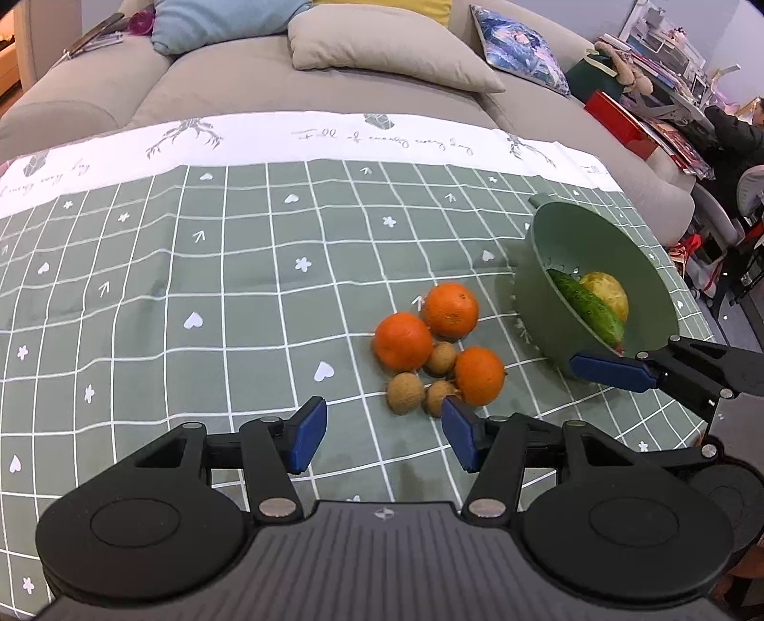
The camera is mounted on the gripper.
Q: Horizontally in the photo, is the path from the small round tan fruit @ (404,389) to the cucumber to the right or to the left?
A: Right.
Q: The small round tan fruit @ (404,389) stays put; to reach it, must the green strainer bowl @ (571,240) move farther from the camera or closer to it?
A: Closer.
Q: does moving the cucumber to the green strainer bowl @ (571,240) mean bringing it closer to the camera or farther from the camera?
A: Farther.
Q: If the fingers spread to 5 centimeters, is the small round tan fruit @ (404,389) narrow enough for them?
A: Yes.
